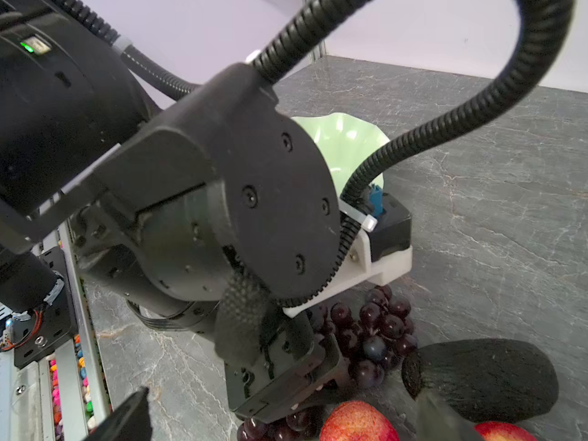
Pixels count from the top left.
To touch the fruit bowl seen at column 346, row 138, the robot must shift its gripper 9.7 cm to the right, 0.4 cm up and 38.0 cm forward.
